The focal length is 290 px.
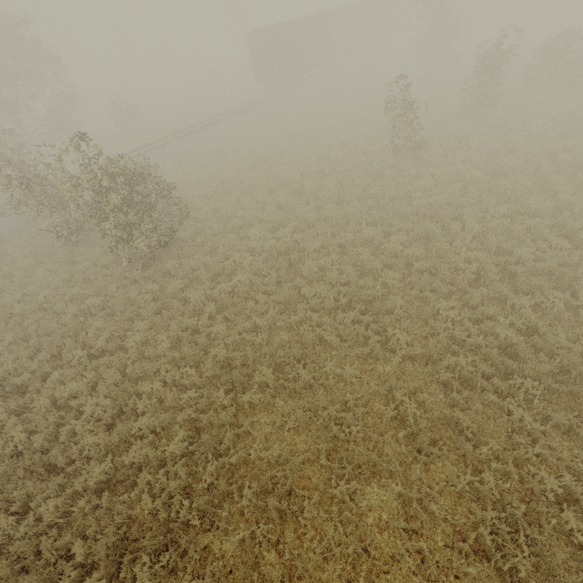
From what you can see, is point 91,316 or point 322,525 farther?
point 91,316

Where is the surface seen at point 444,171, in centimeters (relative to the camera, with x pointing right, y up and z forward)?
(694, 545, 1326)

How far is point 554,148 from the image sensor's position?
13.2 metres

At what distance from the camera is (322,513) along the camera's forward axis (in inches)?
202

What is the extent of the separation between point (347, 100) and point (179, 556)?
97.7 feet

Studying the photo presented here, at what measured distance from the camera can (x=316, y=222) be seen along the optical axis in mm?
11680

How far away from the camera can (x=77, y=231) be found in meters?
13.7

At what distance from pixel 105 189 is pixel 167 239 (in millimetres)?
2535

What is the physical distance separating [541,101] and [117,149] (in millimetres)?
29641

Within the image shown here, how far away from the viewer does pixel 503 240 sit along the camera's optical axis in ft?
31.6

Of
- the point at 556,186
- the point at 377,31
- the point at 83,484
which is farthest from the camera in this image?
the point at 377,31

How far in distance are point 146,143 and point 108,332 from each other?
21.7 m

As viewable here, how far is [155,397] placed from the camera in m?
7.82

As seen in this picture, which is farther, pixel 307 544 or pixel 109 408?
pixel 109 408

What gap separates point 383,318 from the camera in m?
8.52

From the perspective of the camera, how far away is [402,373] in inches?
285

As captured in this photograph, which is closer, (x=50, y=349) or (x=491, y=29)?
(x=50, y=349)

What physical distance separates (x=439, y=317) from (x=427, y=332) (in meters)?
0.49

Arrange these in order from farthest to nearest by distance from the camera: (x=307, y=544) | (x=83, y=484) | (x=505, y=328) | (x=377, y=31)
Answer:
1. (x=377, y=31)
2. (x=505, y=328)
3. (x=83, y=484)
4. (x=307, y=544)

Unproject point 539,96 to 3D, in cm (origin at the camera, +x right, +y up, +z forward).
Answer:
(1522, 1198, 1788)

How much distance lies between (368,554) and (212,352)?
17.7 ft

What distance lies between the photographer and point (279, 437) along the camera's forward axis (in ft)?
21.7
